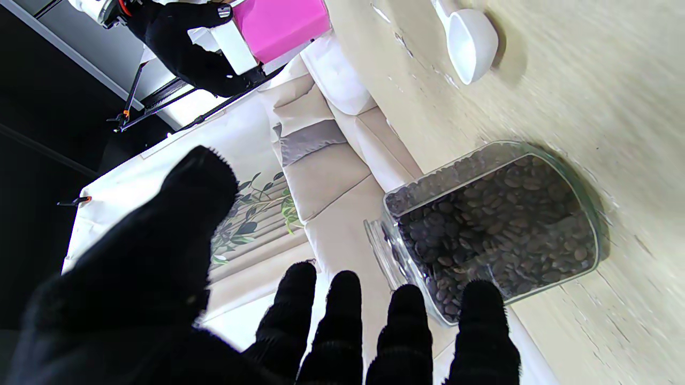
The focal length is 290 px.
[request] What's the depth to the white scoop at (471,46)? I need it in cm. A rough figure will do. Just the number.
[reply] 19
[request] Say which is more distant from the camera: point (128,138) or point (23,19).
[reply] point (128,138)
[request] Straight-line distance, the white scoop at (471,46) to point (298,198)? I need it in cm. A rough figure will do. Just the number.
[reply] 58
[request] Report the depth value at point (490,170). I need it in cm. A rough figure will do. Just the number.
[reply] 21
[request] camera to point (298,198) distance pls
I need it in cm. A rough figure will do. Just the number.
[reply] 73
